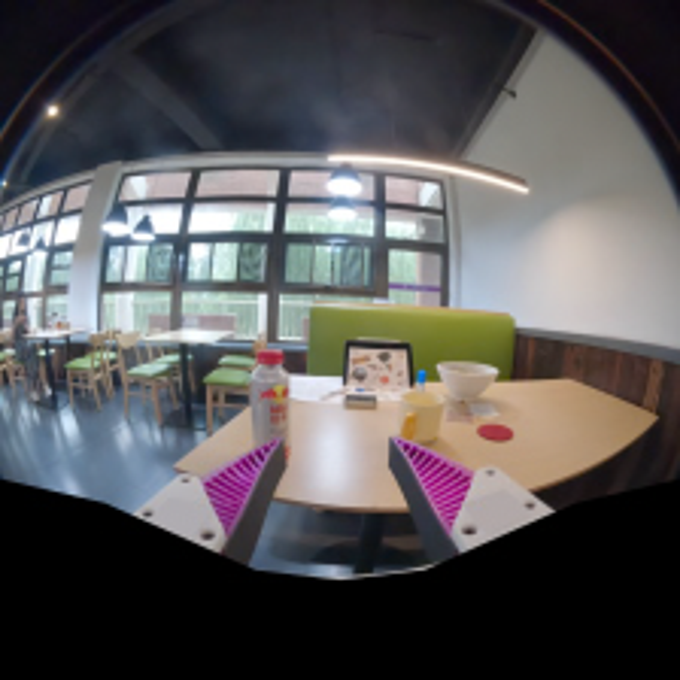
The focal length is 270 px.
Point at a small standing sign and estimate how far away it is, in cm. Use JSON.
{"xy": [377, 368], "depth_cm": 93.2}
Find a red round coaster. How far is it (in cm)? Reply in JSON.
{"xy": [496, 432], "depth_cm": 49.1}
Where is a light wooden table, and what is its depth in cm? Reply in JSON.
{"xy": [350, 456], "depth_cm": 45.0}
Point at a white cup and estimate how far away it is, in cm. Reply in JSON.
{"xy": [465, 384], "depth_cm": 71.1}
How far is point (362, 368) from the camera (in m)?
0.935
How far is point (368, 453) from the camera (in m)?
0.462
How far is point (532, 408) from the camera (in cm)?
61.5
